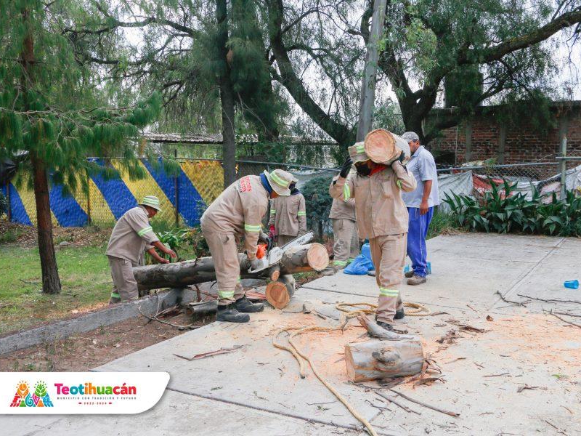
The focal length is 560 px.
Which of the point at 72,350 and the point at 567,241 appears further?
the point at 567,241

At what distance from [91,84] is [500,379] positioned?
7.42 meters

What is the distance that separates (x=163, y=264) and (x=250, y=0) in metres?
6.14

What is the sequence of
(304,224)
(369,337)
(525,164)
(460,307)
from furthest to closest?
(525,164) > (304,224) > (460,307) > (369,337)

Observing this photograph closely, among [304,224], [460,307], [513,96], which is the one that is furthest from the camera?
[513,96]

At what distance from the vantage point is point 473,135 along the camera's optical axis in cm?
1807

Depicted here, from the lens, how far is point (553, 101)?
14.6 metres

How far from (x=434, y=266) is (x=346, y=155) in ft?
17.8

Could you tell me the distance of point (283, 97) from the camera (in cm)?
1229

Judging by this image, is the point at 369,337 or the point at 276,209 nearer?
the point at 369,337

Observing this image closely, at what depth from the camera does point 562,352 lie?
434cm

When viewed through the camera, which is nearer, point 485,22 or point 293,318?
point 293,318

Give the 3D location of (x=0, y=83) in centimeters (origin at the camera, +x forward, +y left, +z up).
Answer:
(709, 364, 168)

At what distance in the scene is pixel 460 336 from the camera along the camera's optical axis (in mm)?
4830

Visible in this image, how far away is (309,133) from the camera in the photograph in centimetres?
1275

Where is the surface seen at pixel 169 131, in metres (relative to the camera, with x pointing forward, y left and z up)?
(12.55, 2.71, 1.94)

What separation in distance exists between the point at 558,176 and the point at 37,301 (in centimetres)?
959

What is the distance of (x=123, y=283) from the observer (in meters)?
7.04

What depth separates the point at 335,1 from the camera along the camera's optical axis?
11885mm

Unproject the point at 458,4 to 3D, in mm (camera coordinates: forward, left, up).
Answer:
(11475, -3491, 4425)

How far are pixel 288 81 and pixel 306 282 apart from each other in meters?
5.96

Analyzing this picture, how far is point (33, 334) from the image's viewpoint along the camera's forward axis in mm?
4912

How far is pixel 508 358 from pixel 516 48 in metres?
10.3
